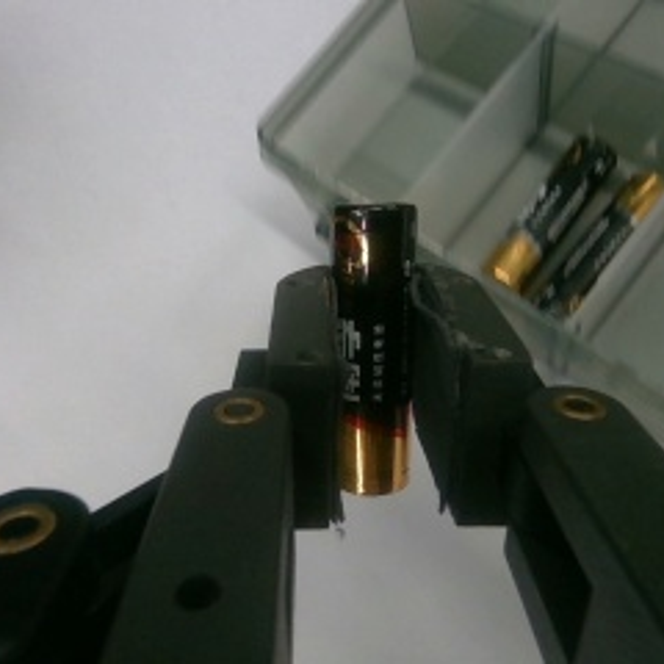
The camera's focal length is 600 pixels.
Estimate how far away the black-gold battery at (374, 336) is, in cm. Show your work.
Real size ≈ 4.3 cm
Edge pixels: (374, 206), (374, 493)
Size in the image = 493 - 206 = 287 px
Distance = focal length × real size / size in the image = 600 × 4.3 / 287 = 9.0 cm
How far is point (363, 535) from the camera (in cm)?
16.4
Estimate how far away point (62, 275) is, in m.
0.22
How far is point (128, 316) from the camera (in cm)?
20.8
